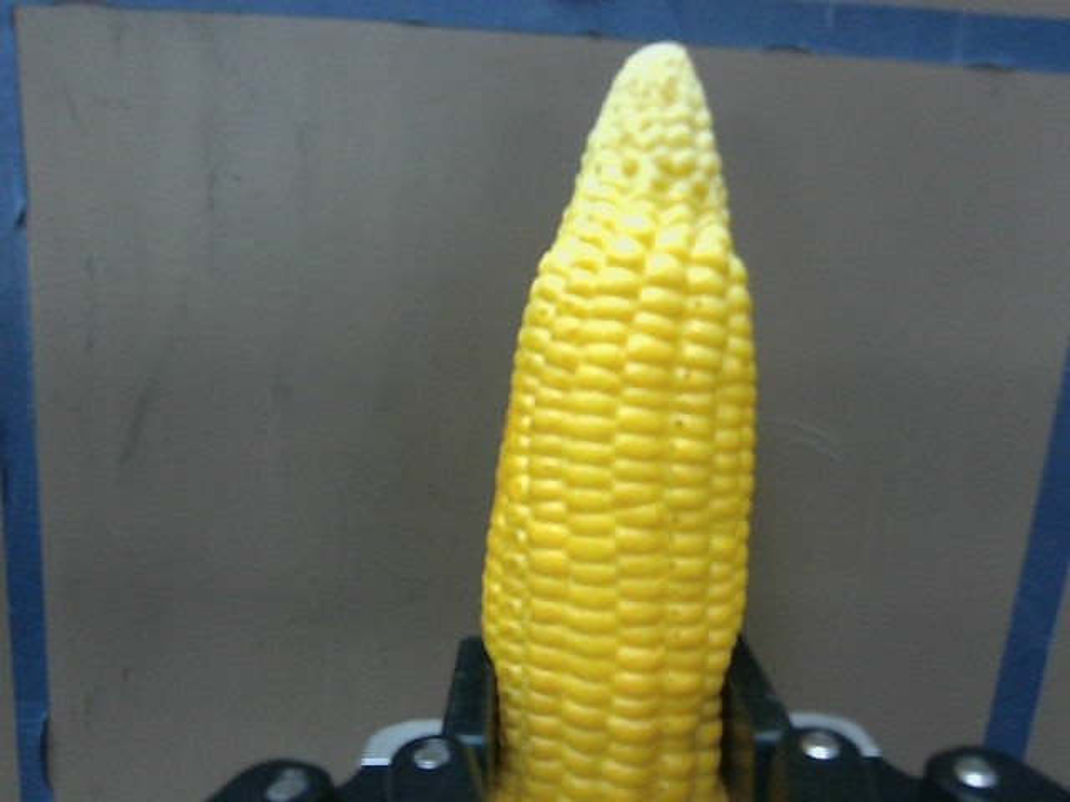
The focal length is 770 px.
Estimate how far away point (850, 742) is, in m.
0.109
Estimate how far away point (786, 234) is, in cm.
16.0
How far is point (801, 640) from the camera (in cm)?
17.6
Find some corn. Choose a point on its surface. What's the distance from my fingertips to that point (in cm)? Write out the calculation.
Where the fingertips would meet: at (599, 681), depth: about 16.0 cm
Corn: at (614, 575), depth: about 11.8 cm
Ahead = object depth - fingertip depth = 11.8 - 16.0 = -4.2 cm
Right of the fingertips: about -0.1 cm
Down from the fingertips: about -3.2 cm
Distance = sqrt(ahead^2 + right^2 + down^2) = sqrt((-4.2)^2 + (-0.1)^2 + (-3.2)^2) = 5.3 cm
